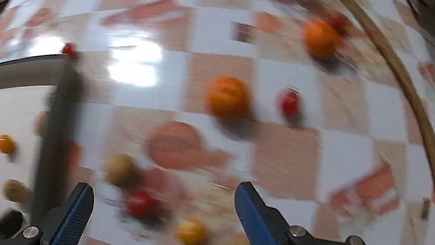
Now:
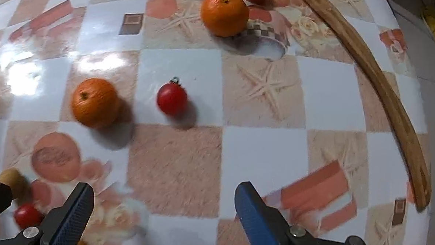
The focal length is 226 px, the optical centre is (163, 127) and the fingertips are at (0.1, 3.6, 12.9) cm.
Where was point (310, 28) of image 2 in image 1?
[372, 57]
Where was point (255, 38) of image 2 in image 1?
[336, 60]
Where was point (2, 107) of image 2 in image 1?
[100, 91]
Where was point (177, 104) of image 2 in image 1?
[295, 108]
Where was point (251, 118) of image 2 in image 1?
[338, 125]
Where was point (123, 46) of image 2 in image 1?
[239, 51]
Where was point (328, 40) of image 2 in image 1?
[384, 69]
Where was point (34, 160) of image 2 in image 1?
[149, 147]
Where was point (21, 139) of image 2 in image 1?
[130, 126]
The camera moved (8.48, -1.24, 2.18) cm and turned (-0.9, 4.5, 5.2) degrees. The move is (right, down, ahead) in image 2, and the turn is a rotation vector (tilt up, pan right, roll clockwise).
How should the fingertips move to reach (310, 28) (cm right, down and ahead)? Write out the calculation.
In image 1: (372, 57)
Lens distortion: too large to triangulate
Estimated depth ≈ 16.2 cm
Right of the camera ≈ 13.6 cm
Down from the camera ≈ -9.2 cm
Offset = (right, down, depth) - fingertips = (13.6, -9.2, 16.2) - (0.1, 3.6, 12.9) = (13.5, -12.8, 3.3) cm
Would the fingertips close on that exact spot? no
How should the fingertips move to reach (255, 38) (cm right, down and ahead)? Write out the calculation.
In image 1: (336, 60)
Lens distortion: too large to triangulate
Estimated depth ≈ 16.8 cm
Right of the camera ≈ 7.7 cm
Down from the camera ≈ -7.4 cm
Offset = (right, down, depth) - fingertips = (7.7, -7.4, 16.8) - (0.1, 3.6, 12.9) = (7.6, -11.0, 3.9) cm
Would the fingertips close on that exact spot? no
